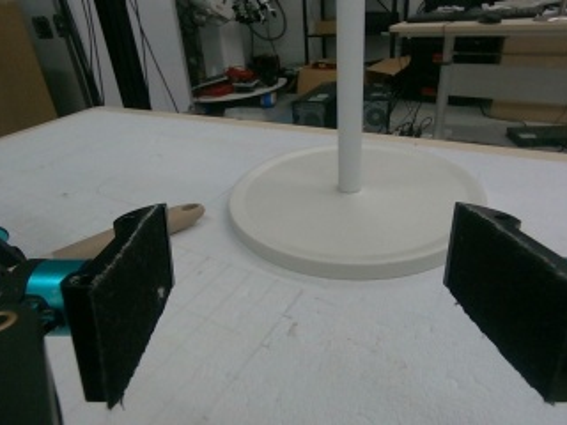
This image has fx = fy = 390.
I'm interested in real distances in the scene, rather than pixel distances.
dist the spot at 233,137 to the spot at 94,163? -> 6.9 in
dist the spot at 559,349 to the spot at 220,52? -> 128.5 in
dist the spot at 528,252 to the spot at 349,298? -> 6.5 in
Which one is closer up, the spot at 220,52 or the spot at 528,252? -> the spot at 528,252
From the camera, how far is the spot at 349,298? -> 9.2 in
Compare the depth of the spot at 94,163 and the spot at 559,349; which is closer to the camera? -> the spot at 559,349
